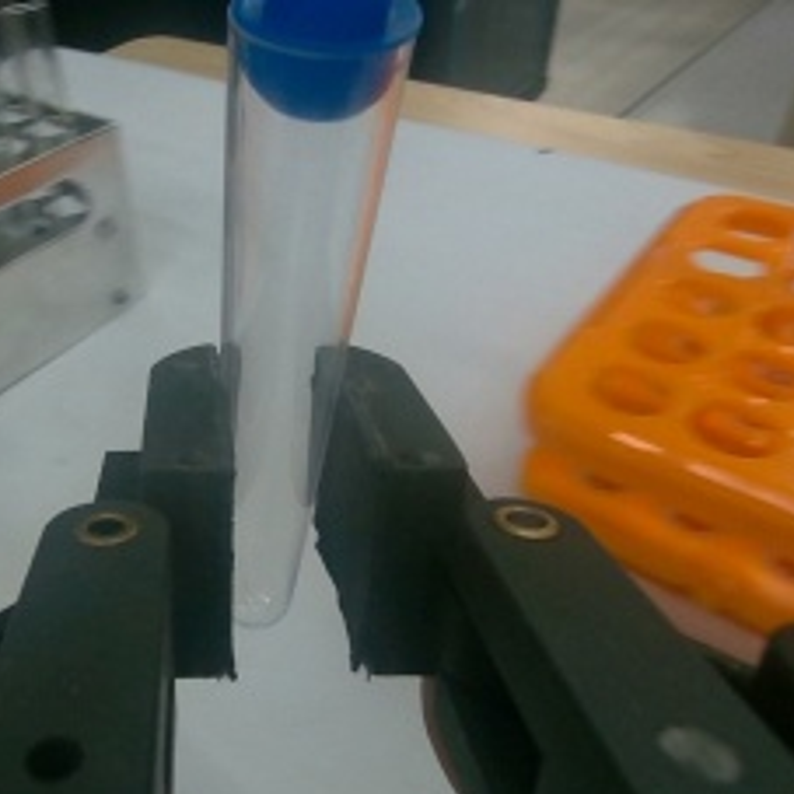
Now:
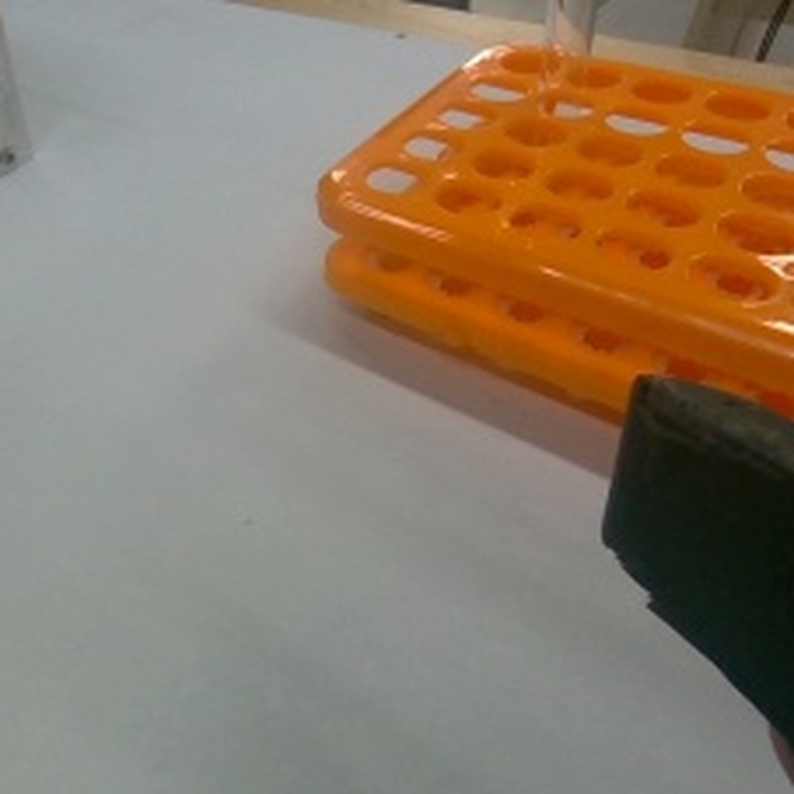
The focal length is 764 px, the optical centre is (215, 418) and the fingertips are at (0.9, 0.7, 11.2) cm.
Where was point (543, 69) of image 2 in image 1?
[786, 233]
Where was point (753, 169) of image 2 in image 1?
out of view
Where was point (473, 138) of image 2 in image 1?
[719, 334]
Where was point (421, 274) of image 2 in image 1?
[648, 500]
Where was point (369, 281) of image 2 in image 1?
[577, 503]
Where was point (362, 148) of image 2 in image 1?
[572, 342]
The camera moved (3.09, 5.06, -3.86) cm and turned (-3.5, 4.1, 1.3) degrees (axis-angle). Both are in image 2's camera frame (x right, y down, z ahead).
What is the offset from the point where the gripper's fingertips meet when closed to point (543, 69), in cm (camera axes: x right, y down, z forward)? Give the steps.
Match in image 1: (786, 233)
Lens distortion: small
Without the rotation = (786, 233) rotated by (3.5, -4.1, -1.3) degrees = (709, 181)
Disparity in x = 709 - 543 = 166 px
Pixels from centre = 709 - 215 = 494 px
Depth = (focal length × move right - pixels from centre × move ahead) / disparity = (764 × 3.09 - 494 × (-3.86)) / 166 = (2360.76 - (-1906.84)) / 166 = 4267.6 / 166 = 25.7 cm
Right of the camera ≈ 11.2 cm
Down from the camera ≈ -11.9 cm
From the fingertips = (right, down, depth) - fingertips = (11.2, -11.9, 25.7) - (0.9, 0.7, 11.2) = (10.3, -12.6, 14.5) cm
Would closing now pinch that exact spot? no
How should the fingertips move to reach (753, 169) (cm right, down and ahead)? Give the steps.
Match in image 1: out of view, so can't triangulate
Depth ≈ 20.9 cm
Right of the camera ≈ 14.9 cm
Down from the camera ≈ -6.9 cm
From the fingertips = (right, down, depth) - fingertips = (14.9, -6.9, 20.9) - (0.9, 0.7, 11.2) = (14.0, -7.6, 9.7) cm
Would closing now pinch that exact spot? no
